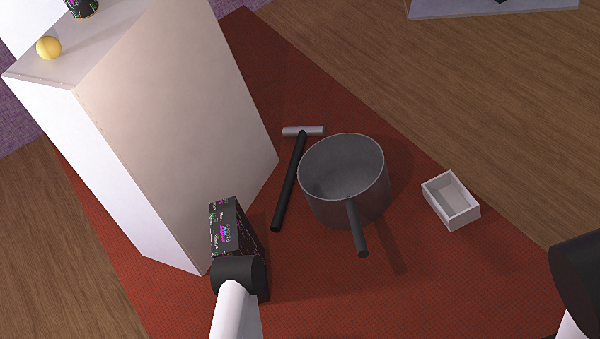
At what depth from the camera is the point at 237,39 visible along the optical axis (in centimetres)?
213.6

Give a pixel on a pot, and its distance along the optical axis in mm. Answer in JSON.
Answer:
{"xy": [344, 177], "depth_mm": 1624}

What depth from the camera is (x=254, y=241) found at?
4.815ft

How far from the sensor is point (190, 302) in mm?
1512

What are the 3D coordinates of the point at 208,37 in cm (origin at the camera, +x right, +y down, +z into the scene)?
(-19.0, -27.4, 139.6)

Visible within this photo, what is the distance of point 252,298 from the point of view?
1.084 m

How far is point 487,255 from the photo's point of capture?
1.383 metres

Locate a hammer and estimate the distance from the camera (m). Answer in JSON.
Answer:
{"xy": [292, 169], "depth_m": 1.663}

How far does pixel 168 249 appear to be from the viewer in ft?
4.980

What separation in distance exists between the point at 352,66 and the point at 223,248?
2140 millimetres

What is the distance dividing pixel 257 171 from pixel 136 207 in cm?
34.8

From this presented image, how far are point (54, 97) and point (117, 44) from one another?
0.145 m

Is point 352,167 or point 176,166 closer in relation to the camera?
point 176,166

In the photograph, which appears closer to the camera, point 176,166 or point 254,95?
point 176,166

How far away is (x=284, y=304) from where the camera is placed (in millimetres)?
1440

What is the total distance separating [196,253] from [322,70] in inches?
27.19

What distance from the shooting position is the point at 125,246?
66.17 inches

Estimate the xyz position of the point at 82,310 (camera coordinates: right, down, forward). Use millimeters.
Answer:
(-896, 581, 2772)

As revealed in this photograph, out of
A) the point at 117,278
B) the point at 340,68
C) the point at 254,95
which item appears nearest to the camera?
the point at 254,95
